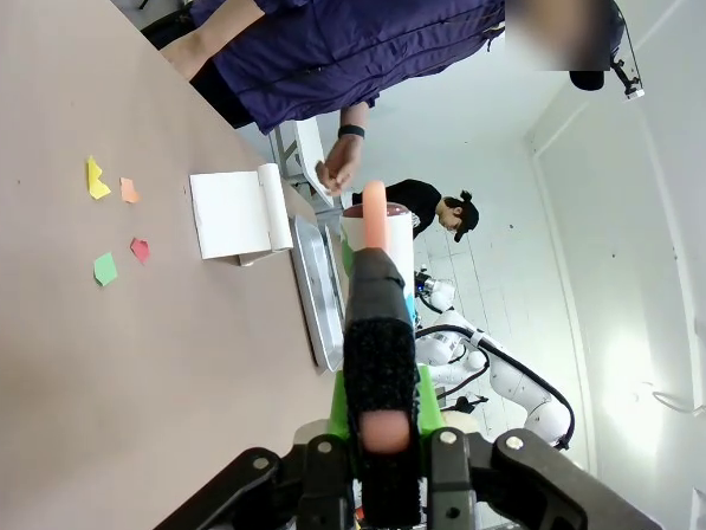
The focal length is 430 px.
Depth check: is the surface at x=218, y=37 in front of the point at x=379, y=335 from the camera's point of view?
Nope.
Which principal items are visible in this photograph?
Paper scraps, a notepad, a tray, people, a robot arm
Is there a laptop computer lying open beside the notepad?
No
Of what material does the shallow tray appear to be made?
Metal
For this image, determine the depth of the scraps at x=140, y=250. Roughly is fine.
14 inches.
